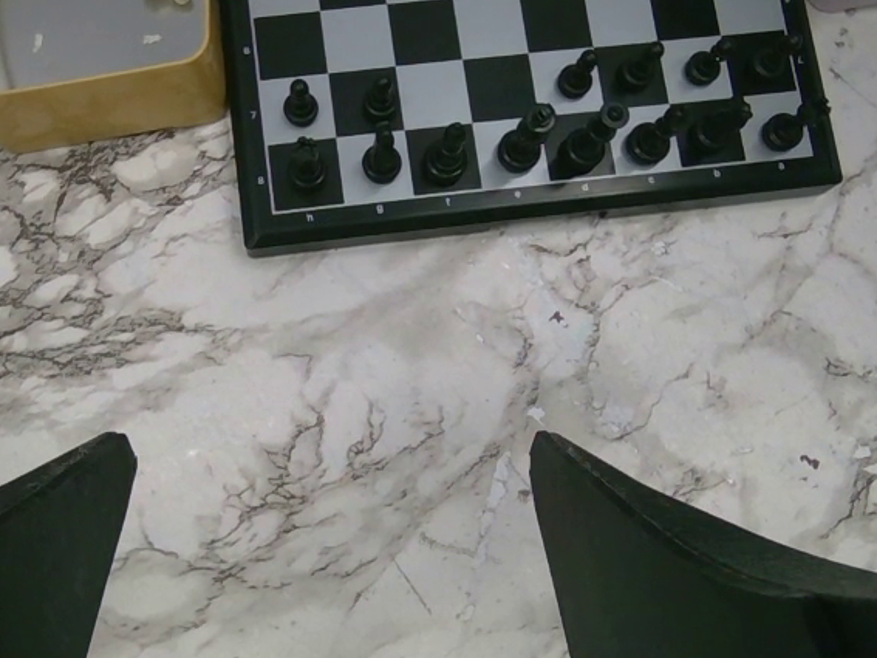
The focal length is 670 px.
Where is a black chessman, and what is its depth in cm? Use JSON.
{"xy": [522, 141], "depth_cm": 28.9}
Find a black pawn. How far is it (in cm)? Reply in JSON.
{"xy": [576, 75], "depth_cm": 30.3}
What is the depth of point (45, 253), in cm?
31.3
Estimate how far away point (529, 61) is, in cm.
31.3
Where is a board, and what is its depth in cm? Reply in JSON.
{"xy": [472, 44], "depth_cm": 31.3}
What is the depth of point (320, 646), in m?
0.30
